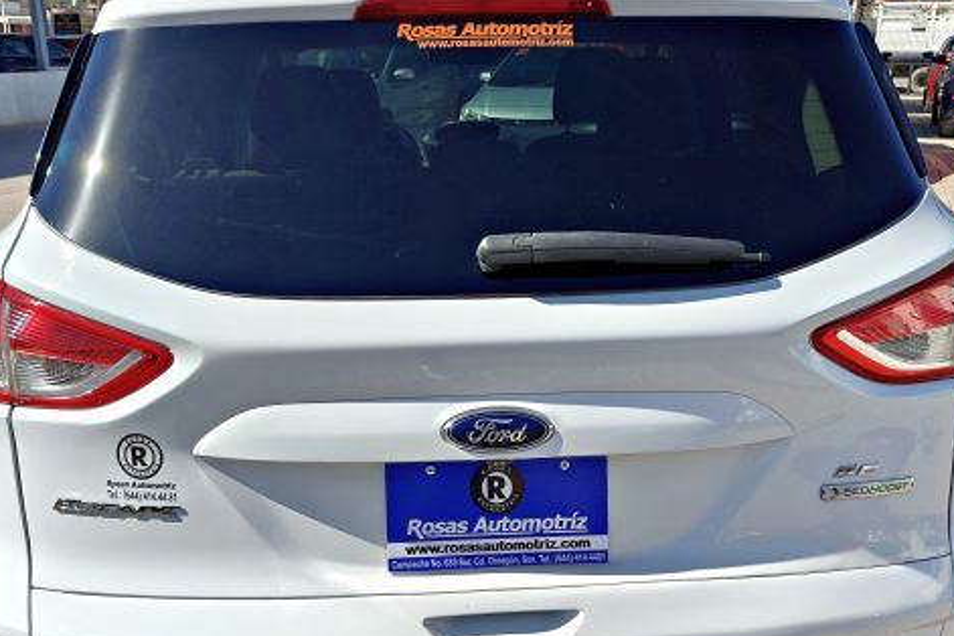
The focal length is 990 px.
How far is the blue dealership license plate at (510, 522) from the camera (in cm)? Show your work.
Edge pixels: (385, 519), (608, 511)
Physical size: about 30.7 cm
Size in the image = sqrt((608 - 385)^2 + (519 - 511)^2) = 223 px
Distance from the camera = focal length * physical size / size in the image = 990 * 30.7 / 223 = 136.3 cm
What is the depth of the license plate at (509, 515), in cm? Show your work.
Edge pixels: (385, 519), (608, 512)
Physical size: about 30.6 cm
Size in the image = sqrt((608 - 385)^2 + (519 - 512)^2) = 223 px
Distance from the camera = focal length * physical size / size in the image = 990 * 30.6 / 223 = 135.8 cm
